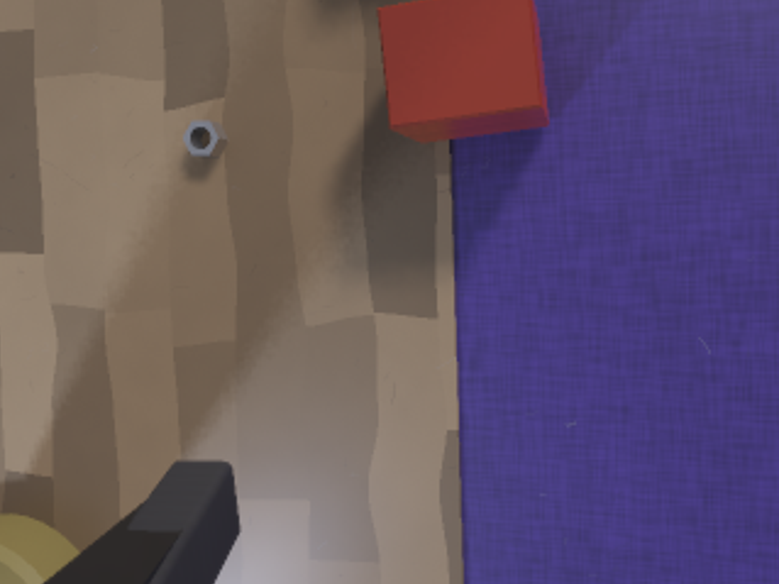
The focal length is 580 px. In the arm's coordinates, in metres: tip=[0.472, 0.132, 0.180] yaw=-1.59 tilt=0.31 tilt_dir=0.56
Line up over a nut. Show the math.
Nut: pixel (199, 133)
Spot straight below the gripper: (559, 343)
Gap right in the image ~ -0.136 m
Gap up in the image ~ 0.074 m
Image right, in the arm's axes = (cos(yaw), sin(yaw)) = (cos(-1.59), sin(-1.59)) = (-0.019, -1.000)
Image up, in the arm's axes = (-sin(yaw), cos(yaw)) = (1.000, -0.019)
Move = gap right * image right + gap up * image up = -0.136 * (-0.019, -1.000) + 0.074 * (1.000, -0.019) = (0.077, 0.135) m
Goal = tip + move = (0.472, 0.132) + (0.077, 0.135) = (0.549, 0.267) m
Length of the move = sqrt(0.077**2 + 0.135**2) = 0.155 m
Lined up to begin with (within 0.02 m)? 0.155 >= 0.02, so no
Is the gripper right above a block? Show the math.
Block: pixel (465, 64)
Spot straight below the gripper: (559, 343)
Gap right in the image ~ -0.027 m
Gap up in the image ~ 0.088 m
Image right, in the arm's axes = (cos(yaw), sin(yaw)) = (cos(-1.59), sin(-1.59)) = (-0.019, -1.000)
Image up, in the arm's axes = (-sin(yaw), cos(yaw)) = (1.000, -0.019)
Move = gap right * image right + gap up * image up = -0.027 * (-0.019, -1.000) + 0.088 * (1.000, -0.019) = (0.089, 0.025) m
Goal = tip + move = (0.472, 0.132) + (0.089, 0.025) = (0.561, 0.157) m
Length of the move = sqrt(0.089**2 + 0.025**2) = 0.092 m
Lined up (within 0.02 m)? 0.092 >= 0.02, so no
